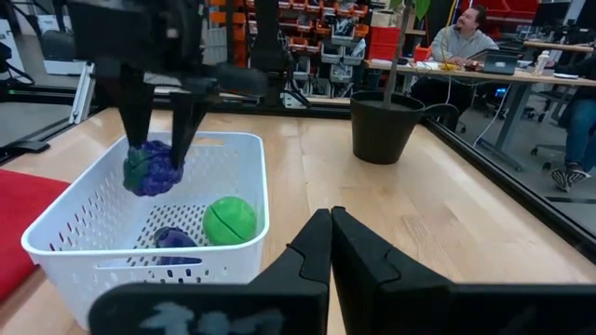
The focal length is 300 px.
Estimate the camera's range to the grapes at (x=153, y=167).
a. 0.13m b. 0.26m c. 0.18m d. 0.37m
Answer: b. 0.26m
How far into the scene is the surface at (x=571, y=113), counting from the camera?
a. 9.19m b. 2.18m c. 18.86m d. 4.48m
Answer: b. 2.18m
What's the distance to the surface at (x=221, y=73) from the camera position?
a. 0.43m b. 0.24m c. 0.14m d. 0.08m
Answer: b. 0.24m
